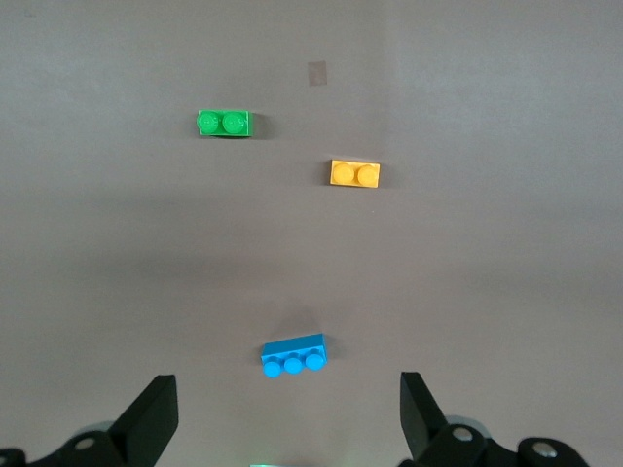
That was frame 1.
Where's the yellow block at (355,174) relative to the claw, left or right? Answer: right
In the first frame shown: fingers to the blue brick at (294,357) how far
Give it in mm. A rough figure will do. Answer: 402
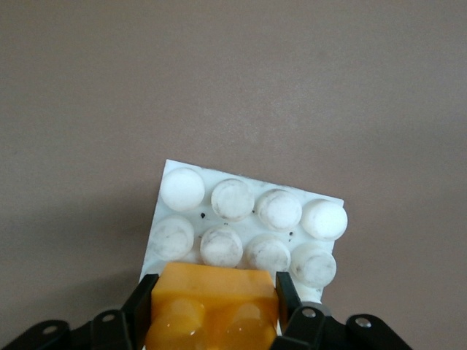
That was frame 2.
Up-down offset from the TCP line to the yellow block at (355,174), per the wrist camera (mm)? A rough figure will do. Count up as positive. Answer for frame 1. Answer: 115
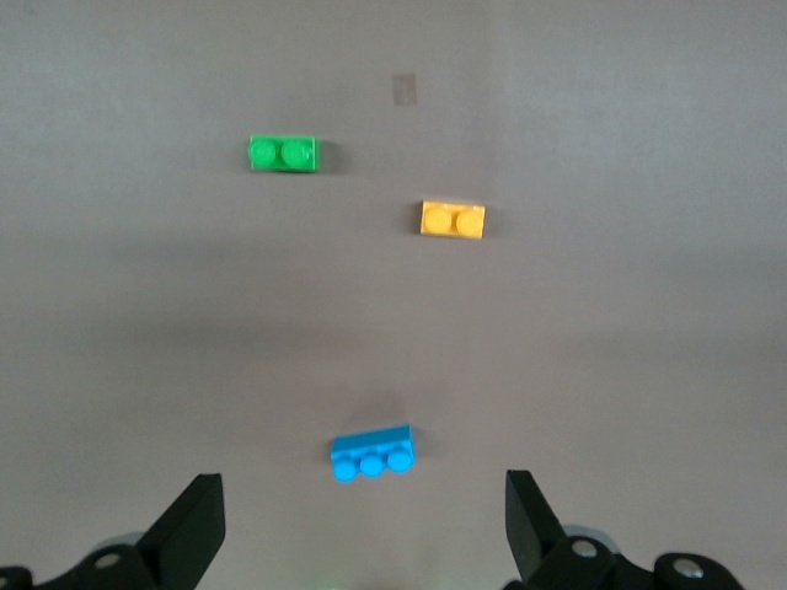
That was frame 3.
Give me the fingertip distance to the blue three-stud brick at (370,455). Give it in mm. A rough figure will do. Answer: 395
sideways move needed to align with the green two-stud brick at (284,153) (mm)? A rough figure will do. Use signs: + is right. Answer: -98
